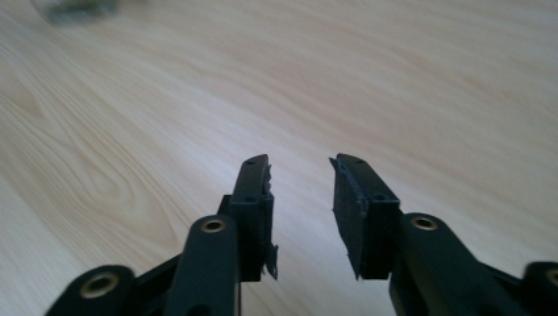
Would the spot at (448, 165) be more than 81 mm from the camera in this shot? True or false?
True

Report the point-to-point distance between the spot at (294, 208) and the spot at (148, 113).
Approximately 129 mm

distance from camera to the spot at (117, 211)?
Approximately 160 mm

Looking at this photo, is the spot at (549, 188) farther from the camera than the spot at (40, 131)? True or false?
False

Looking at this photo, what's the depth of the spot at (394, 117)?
Approximately 205 mm

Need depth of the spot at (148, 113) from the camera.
Approximately 208 mm

